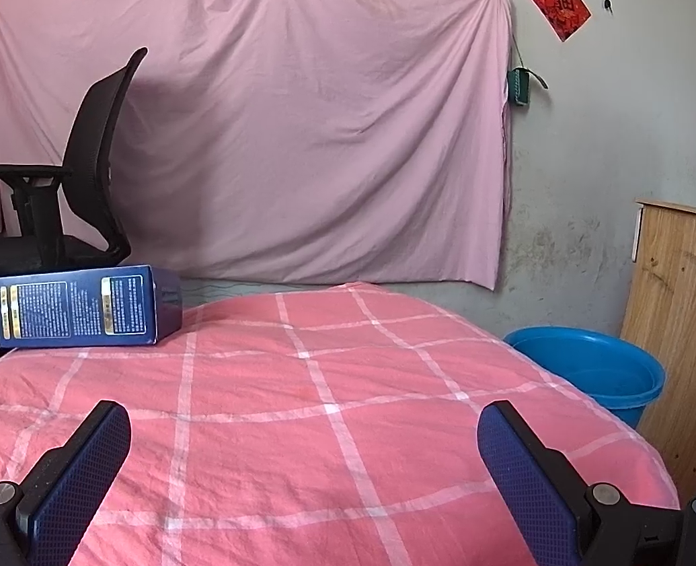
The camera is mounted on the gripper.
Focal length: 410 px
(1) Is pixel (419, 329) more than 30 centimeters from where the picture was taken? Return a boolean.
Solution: True
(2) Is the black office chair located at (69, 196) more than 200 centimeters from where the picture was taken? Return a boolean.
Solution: False
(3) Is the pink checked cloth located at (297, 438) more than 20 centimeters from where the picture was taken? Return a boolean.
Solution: True
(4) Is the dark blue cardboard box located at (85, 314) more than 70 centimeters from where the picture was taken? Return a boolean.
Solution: False
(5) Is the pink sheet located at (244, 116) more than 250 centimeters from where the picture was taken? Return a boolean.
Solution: False
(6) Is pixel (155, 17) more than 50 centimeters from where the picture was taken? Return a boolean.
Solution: True
